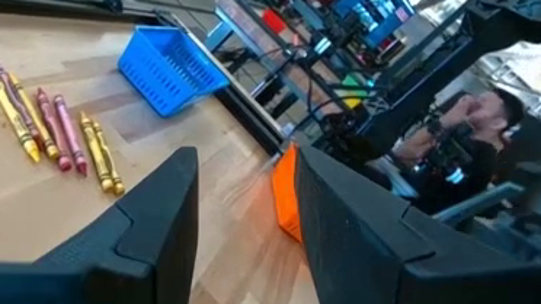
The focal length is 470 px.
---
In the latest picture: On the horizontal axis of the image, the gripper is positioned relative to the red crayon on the right.
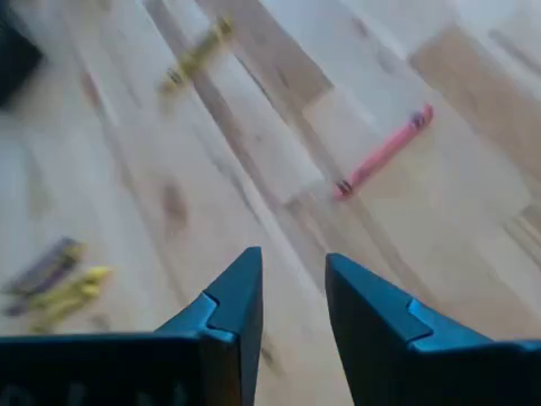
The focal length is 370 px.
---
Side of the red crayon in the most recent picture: right.
